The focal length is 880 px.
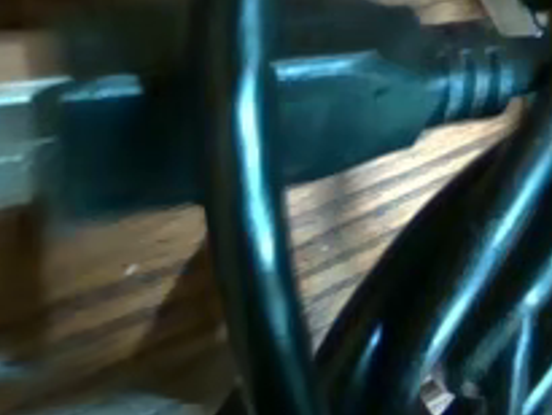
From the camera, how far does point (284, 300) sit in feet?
0.195

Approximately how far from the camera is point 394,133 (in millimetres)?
72

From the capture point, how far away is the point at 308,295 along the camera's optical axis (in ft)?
0.318

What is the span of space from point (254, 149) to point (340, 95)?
1.3cm

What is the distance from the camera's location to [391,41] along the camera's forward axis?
0.225ft

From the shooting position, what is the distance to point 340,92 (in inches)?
2.60

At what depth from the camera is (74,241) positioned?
74 millimetres

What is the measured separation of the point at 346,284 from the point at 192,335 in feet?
0.064

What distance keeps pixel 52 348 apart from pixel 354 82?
0.118 feet

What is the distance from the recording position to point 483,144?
10.0 cm

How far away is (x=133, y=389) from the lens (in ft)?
0.292

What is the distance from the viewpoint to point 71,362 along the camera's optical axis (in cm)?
8.2

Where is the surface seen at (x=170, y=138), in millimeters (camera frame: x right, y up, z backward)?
(-8, 5, -64)

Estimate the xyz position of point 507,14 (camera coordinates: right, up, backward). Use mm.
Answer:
(23, 19, -83)

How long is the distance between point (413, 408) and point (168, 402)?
0.026m

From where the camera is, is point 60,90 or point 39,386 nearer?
point 60,90

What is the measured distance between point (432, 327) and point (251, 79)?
0.104ft

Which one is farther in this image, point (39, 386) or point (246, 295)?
point (39, 386)

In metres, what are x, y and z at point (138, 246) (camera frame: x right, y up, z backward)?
(-0.012, -0.003, -0.078)
